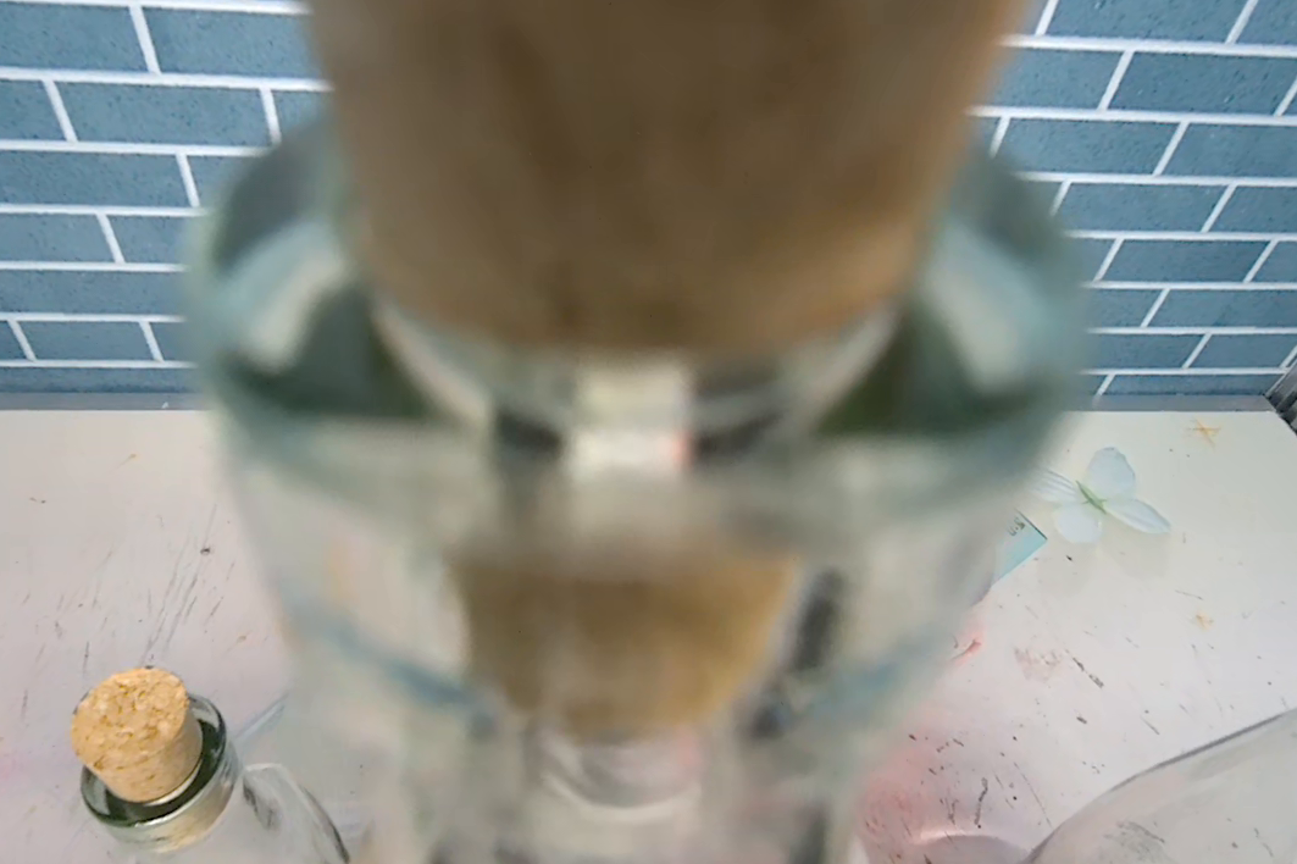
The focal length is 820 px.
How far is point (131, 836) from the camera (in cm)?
18.6
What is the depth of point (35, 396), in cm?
59.8
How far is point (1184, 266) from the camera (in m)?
0.623
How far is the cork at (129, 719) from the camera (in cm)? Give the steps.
Physical size ≈ 2.7 cm
Endpoints: (109, 678), (168, 796)
Size in pixels = √((168 - 109)² + (796 - 678)²) = 132 px
Depth = focal length · physical size / size in pixels = 820 · 2.7 / 132 = 16.8 cm
